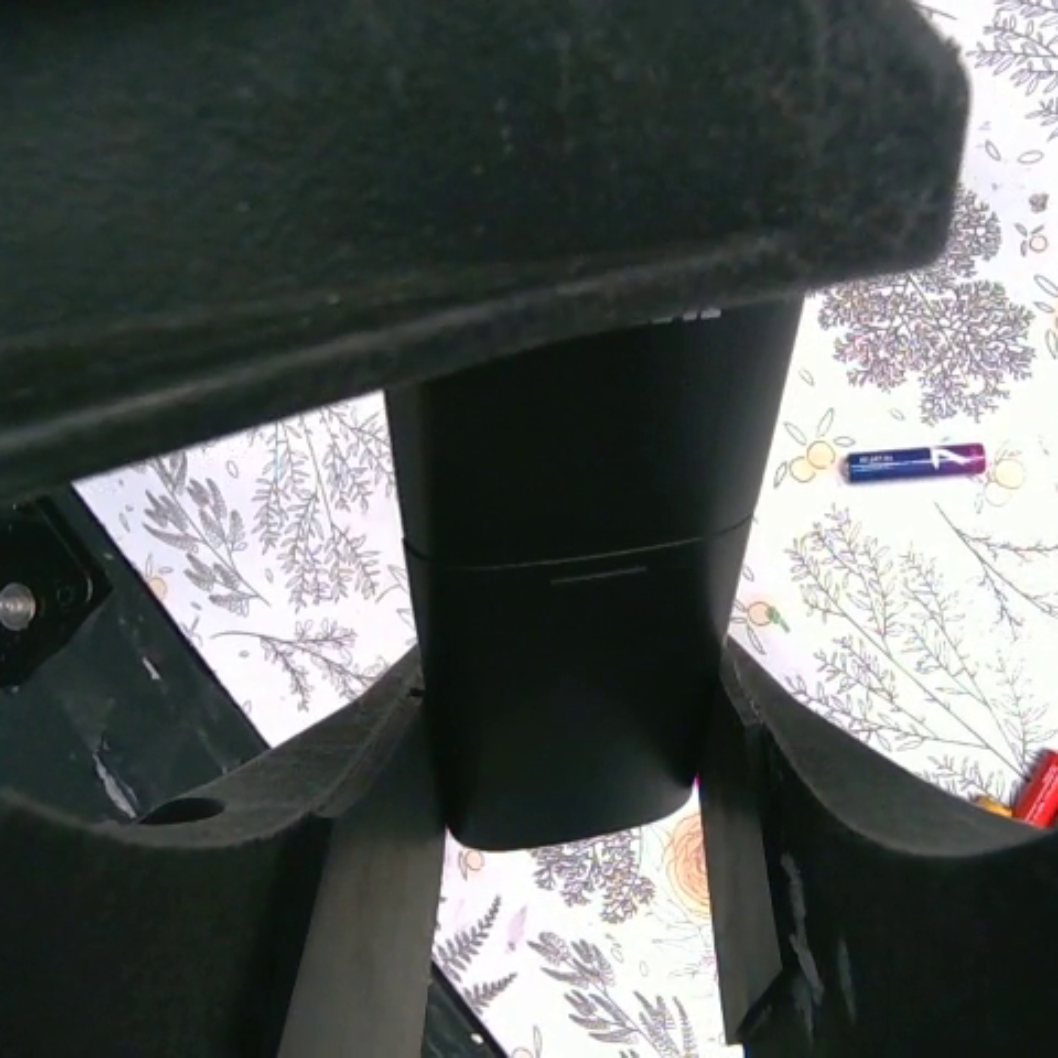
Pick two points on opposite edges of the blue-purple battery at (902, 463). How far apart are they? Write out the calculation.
Actual size ≈ 4.4 cm
Edge pixels: (844, 468), (983, 458)
Size in the image = √((983 − 844)² + (468 − 458)²) = 139 px
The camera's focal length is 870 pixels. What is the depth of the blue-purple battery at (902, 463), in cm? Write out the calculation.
Depth = focal length × actual size / size in the image = 870 × 4.4 / 139 = 27.5 cm
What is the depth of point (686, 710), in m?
0.116
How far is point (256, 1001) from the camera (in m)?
0.063
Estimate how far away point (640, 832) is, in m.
0.307
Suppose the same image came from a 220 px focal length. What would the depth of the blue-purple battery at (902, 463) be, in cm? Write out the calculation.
Depth = focal length × actual size / size in the image = 220 × 4.4 / 139 = 7.0 cm
